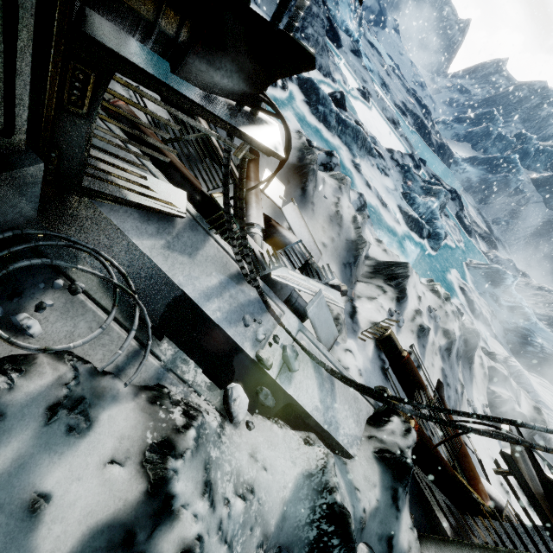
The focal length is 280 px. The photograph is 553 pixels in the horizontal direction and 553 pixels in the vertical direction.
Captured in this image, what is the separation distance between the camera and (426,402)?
3.26 m

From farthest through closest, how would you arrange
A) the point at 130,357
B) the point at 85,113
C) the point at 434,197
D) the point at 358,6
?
the point at 358,6, the point at 434,197, the point at 130,357, the point at 85,113

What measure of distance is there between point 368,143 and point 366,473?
11143 millimetres

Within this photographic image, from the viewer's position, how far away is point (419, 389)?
3.25m

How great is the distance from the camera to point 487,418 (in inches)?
76.6

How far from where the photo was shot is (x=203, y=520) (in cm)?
110

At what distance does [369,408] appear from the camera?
2504mm

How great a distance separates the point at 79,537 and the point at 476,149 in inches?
2288

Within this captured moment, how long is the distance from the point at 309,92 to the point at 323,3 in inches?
525

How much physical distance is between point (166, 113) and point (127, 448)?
2824mm

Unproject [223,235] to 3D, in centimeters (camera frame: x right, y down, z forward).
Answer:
(-42, -33, 221)

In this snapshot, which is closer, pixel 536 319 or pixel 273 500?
pixel 273 500

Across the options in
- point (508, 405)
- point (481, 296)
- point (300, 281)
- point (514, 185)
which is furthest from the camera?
point (514, 185)

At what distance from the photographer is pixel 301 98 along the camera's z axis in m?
8.66

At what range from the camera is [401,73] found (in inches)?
2208

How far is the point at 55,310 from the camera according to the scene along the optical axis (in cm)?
131

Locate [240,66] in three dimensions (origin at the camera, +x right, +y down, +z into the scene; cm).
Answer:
(-15, -87, 115)

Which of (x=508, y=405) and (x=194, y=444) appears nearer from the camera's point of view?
(x=194, y=444)

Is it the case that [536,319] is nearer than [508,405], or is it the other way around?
[508,405]

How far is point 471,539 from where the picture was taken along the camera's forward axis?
90.1 inches

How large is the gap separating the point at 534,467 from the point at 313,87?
10203 mm

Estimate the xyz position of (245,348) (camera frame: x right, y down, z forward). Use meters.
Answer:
(-0.21, 0.50, 1.91)

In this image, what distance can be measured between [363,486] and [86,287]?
2.24 metres
